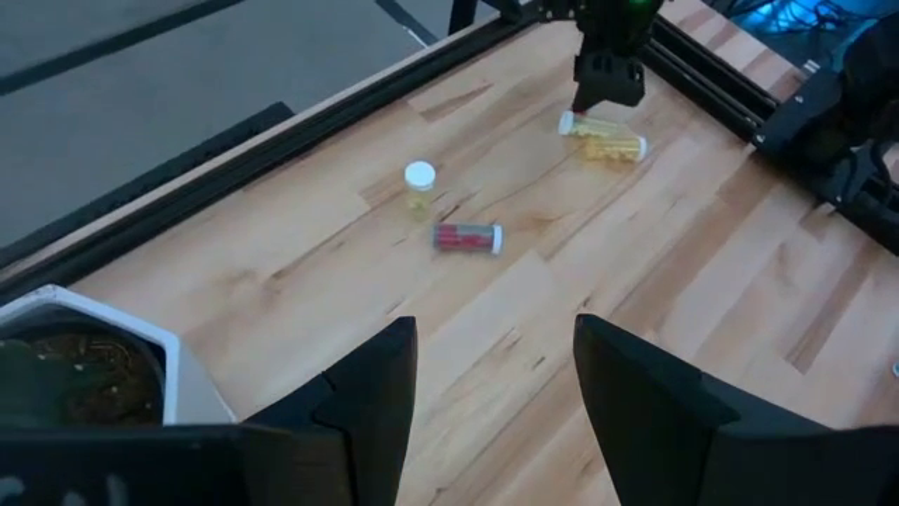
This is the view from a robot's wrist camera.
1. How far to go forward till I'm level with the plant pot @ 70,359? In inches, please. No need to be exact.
4 inches.
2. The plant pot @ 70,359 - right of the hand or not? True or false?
False.
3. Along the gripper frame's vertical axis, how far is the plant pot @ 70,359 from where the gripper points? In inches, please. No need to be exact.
3 inches down.
